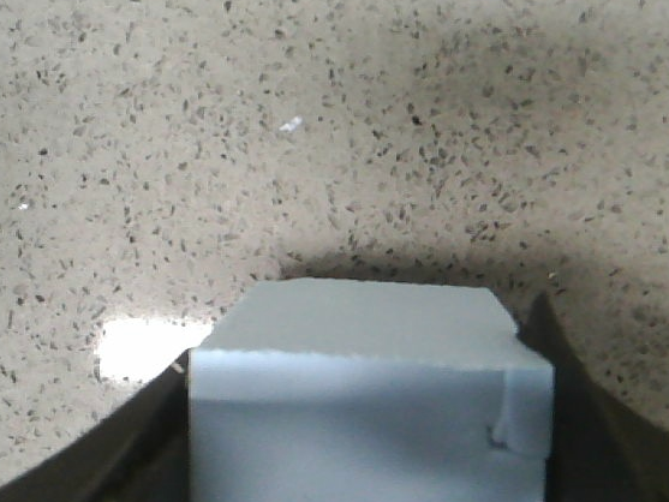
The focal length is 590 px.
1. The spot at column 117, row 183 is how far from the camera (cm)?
16.7
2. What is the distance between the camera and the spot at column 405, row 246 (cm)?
16.1
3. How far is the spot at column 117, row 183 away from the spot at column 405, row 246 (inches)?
3.2
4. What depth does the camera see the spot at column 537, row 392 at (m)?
0.091
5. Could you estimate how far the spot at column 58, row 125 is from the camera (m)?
0.167
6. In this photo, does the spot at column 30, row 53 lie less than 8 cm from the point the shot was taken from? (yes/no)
no
